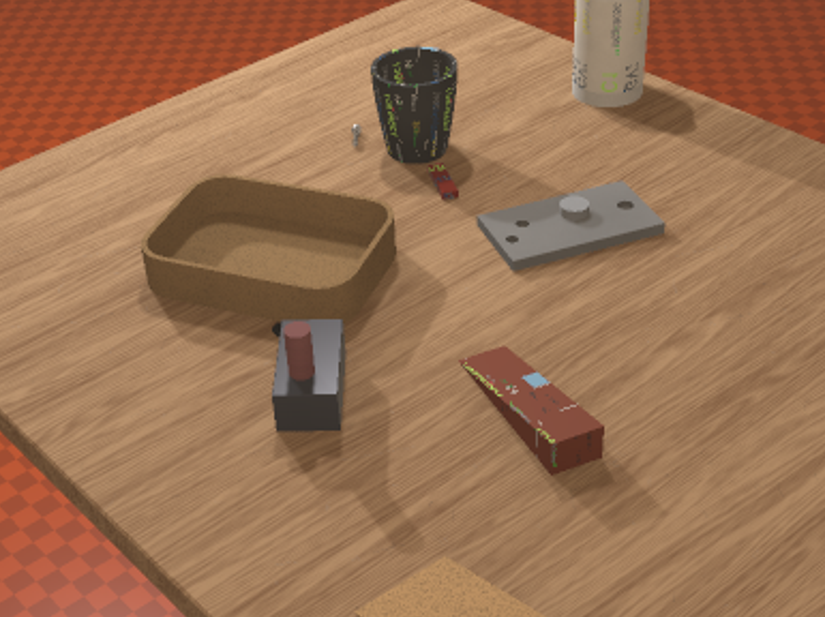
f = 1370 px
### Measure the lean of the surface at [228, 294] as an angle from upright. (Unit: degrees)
0°

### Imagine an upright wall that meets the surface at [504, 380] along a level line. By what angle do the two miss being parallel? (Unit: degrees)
78°

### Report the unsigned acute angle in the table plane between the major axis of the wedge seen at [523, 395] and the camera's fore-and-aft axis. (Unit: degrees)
24°

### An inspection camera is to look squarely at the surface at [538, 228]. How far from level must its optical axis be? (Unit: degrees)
89°

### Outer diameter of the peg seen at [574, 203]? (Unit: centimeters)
2.5 centimetres

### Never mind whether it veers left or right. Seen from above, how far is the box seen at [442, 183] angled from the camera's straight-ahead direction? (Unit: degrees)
13°

